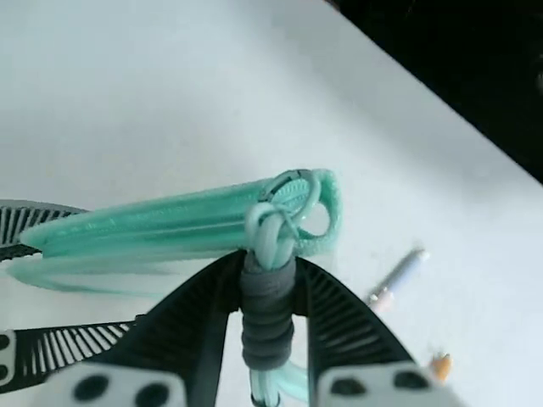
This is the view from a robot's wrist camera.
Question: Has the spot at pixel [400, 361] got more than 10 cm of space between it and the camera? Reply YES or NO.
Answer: NO.

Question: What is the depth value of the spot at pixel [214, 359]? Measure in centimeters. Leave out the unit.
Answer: 9.6

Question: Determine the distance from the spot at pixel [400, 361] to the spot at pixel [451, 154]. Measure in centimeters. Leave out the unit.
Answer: 45.9

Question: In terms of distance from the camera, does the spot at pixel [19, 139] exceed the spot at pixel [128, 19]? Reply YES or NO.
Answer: NO.

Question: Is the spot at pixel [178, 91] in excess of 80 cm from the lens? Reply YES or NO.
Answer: NO.

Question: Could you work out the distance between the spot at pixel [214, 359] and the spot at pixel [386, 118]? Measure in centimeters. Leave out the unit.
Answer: 43.5

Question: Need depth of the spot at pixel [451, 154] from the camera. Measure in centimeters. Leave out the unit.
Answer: 48.9

